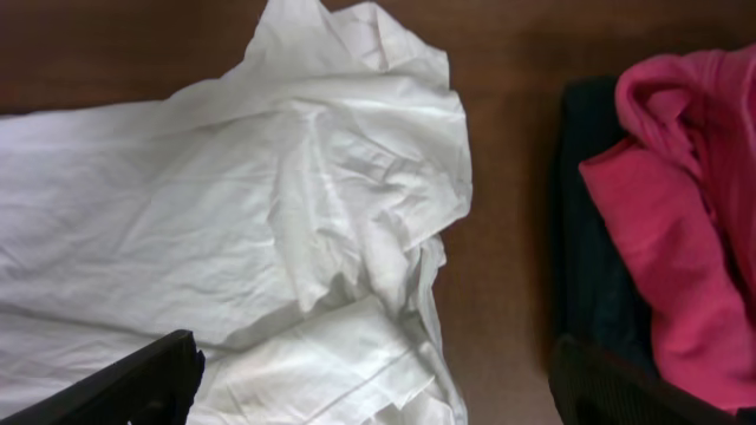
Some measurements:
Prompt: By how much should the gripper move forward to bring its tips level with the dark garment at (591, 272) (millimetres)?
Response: Approx. 141 millimetres.

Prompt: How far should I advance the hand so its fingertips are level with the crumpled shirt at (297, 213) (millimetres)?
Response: Approx. 223 millimetres.

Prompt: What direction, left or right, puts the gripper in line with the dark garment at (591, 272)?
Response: Right.

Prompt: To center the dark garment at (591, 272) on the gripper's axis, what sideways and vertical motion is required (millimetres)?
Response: Right by 141 millimetres and down by 69 millimetres.

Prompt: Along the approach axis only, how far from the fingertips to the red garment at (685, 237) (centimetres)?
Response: Approx. 13 centimetres.

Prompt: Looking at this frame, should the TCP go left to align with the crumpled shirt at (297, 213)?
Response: Yep.

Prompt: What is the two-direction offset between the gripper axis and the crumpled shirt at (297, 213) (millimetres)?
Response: Left by 67 millimetres and down by 65 millimetres.

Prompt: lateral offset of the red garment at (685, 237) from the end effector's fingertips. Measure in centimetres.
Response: Right by 18 centimetres.

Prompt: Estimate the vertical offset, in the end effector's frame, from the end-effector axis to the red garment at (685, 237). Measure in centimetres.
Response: Down by 4 centimetres.

